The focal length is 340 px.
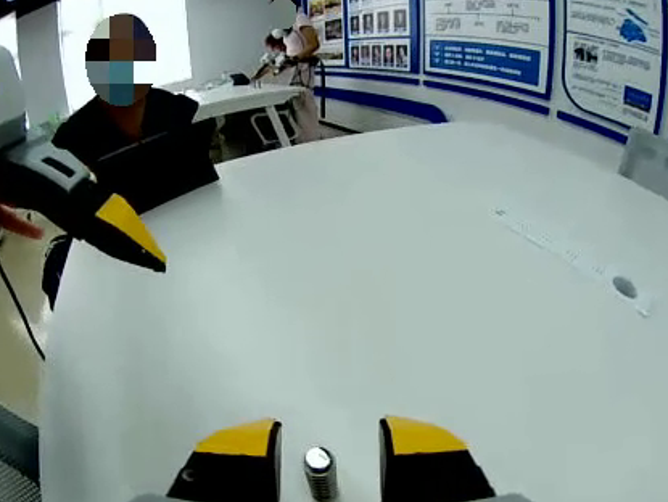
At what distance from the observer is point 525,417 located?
0.633 feet

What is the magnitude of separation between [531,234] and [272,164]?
0.485 m

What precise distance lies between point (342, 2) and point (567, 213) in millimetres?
3730

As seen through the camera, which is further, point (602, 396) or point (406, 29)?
point (406, 29)

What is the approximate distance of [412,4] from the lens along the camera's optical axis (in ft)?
7.472

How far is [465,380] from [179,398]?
0.217 metres

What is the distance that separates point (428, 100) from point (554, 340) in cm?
281.9

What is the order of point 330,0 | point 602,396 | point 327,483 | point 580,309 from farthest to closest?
point 330,0 > point 580,309 > point 602,396 > point 327,483

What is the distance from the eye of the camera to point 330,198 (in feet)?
1.639

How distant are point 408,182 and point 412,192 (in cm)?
4.0

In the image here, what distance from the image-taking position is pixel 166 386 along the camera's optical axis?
22.9 centimetres

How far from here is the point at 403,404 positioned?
216 millimetres

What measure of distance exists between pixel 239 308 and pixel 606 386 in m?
0.339

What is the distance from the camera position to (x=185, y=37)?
3.401 m

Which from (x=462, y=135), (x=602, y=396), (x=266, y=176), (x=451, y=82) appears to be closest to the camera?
(x=602, y=396)

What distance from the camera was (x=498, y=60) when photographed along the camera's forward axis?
1.885 m

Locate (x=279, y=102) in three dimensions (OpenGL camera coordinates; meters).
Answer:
(-0.347, 0.953, -2.007)

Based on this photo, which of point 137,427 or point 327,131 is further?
point 327,131

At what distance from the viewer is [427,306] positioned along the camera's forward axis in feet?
0.981

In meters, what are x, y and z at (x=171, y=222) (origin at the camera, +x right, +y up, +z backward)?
(-0.242, 0.043, -0.466)

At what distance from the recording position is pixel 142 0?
285.4 centimetres

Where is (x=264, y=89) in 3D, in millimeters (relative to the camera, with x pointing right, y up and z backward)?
(-478, 1130, -2145)

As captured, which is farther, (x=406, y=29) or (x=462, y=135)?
(x=406, y=29)
